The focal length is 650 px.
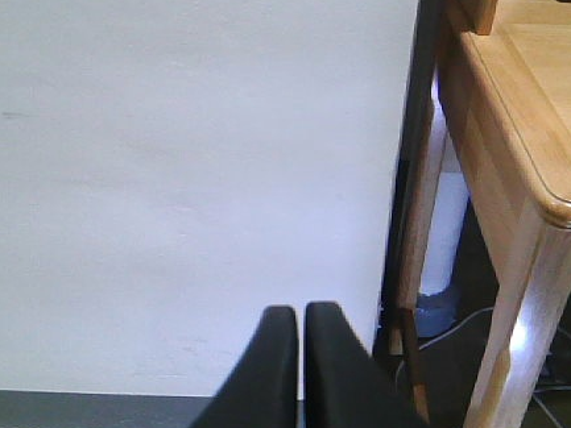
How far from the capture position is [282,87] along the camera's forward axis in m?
0.730

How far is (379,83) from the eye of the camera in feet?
2.372

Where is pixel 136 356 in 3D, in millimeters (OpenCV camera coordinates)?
(-229, 219, 1022)

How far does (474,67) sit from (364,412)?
62.3 cm

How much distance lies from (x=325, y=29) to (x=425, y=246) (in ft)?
1.805

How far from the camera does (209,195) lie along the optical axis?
2.716 feet

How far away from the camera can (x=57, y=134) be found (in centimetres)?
77.9

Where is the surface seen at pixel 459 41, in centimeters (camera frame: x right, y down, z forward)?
(19.1, -18.9, 70.5)

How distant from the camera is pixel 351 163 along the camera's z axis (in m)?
0.792

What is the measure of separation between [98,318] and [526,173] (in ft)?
2.242

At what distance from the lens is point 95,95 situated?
745 millimetres

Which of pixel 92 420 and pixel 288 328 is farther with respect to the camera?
pixel 92 420

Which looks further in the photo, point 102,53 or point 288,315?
point 102,53

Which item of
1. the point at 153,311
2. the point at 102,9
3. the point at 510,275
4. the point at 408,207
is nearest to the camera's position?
the point at 510,275

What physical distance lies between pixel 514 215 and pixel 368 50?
0.843ft

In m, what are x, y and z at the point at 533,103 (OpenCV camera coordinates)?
(0.219, -0.098, 0.571)

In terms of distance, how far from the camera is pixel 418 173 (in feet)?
3.310

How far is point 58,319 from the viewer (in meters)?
0.977

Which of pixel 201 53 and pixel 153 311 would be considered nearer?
pixel 201 53

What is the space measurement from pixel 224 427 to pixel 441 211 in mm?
1115

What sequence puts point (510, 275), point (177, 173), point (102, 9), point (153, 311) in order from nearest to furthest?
1. point (510, 275)
2. point (102, 9)
3. point (177, 173)
4. point (153, 311)

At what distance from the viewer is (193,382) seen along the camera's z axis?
1059mm

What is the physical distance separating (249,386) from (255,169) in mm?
717
